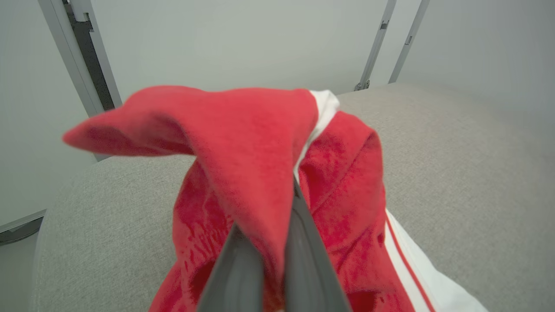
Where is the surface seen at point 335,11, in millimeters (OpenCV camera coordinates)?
(209, -508, 733)

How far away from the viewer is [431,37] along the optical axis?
2.678 ft

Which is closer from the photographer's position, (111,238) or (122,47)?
(111,238)

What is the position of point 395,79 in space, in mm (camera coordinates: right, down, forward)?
(575, -362, 1003)

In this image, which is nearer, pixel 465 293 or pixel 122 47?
pixel 465 293

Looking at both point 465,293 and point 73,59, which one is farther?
point 73,59

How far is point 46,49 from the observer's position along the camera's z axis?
1.204 feet

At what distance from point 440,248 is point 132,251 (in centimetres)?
30.5

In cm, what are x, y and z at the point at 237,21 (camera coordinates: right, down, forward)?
(-10.3, -35.5, 55.6)

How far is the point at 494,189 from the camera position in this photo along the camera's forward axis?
0.959 ft

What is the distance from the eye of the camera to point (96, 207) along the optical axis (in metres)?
0.229

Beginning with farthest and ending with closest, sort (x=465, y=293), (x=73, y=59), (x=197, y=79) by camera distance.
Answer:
(x=197, y=79)
(x=73, y=59)
(x=465, y=293)

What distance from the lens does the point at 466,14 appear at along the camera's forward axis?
0.694 metres

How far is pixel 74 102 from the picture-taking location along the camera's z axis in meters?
0.440

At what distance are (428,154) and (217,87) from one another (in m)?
0.555

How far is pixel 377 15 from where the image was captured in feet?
2.908

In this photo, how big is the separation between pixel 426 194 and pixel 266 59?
591 mm

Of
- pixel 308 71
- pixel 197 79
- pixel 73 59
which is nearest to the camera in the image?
pixel 73 59

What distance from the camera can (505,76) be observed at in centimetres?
65.9

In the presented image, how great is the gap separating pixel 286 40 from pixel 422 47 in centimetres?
60.7

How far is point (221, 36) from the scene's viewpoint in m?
0.556

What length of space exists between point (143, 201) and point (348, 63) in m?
0.986

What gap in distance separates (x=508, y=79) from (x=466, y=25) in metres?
0.232
